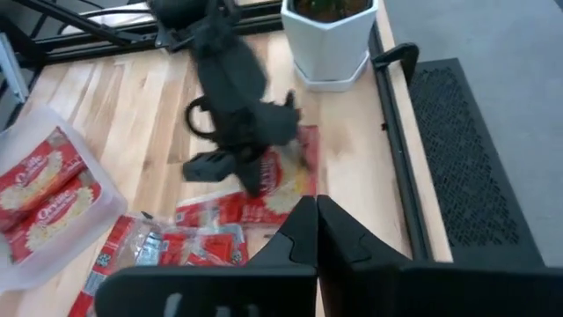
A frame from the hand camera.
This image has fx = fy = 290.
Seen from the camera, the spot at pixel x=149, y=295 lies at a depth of 3.4 cm.
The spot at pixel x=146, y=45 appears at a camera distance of 60.7 cm.
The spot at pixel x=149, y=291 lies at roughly 3.4 cm from the camera.
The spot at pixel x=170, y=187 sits 44.7 cm from the camera.
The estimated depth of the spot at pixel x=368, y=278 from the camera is 5.4 cm.
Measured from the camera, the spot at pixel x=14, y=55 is 62.7 cm away.
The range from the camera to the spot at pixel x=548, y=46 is 149.2 cm.
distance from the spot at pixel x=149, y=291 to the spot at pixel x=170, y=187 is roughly 44.6 cm
